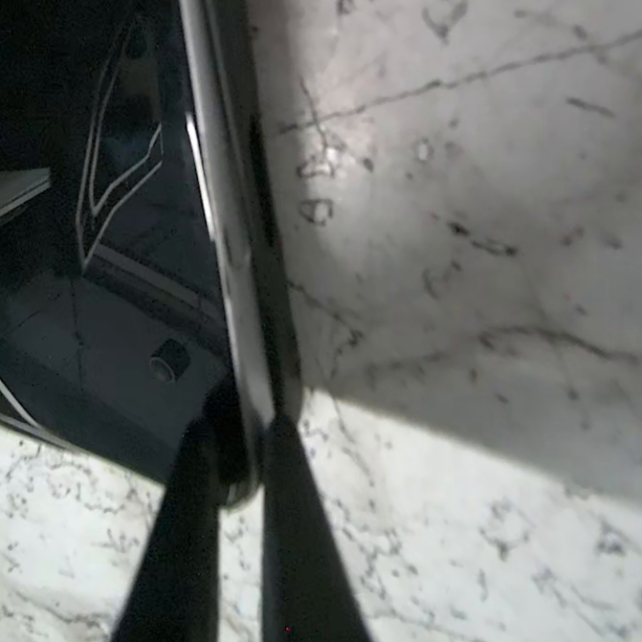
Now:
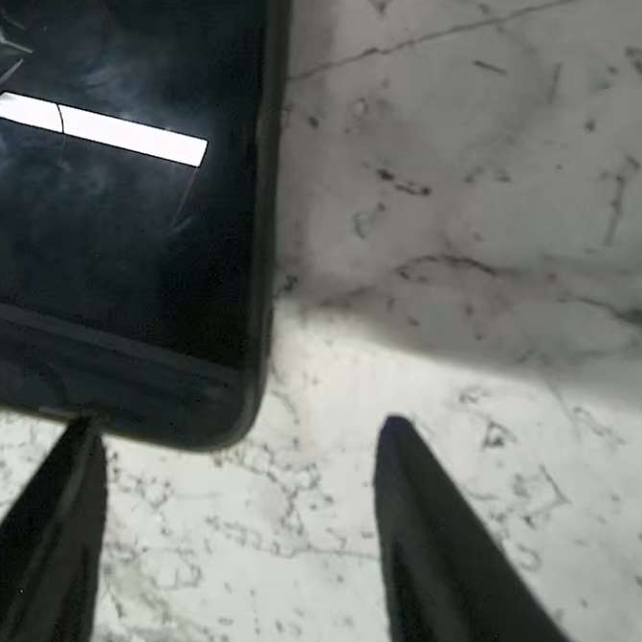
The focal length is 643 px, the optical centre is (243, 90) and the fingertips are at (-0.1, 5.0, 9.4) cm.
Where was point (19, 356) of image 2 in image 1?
[79, 391]
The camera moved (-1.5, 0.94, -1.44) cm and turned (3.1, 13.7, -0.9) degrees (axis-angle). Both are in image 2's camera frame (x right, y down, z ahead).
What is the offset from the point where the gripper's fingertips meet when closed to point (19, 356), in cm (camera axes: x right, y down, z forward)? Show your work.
Same point in image 1: (79, 391)
Lens distortion: small
Without the rotation = (79, 391) rotated by (-3.1, -13.7, 0.9) degrees = (-113, 464)
Disparity in x = -113 - 19 = -132 px
Pixels from centre = -113 - 243 = -356 px
Depth = (focal length * move right - pixels from centre * move ahead) / disparity = (643 * (-1.5) - (-356) * (-1.44)) / (-132) = (-964.5 - 512.64) / (-132) = -1477.14 / (-132) = 11.2 cm
Right of the camera ~ -3.9 cm
Down from the camera ~ 4.3 cm
From the fingertips = (right, down, depth) - fingertips = (-3.9, 4.3, 11.2) - (-0.1, 5.0, 9.4) = (-3.8, -0.7, 1.8) cm
If I closed now, would that point be between the fingertips? no
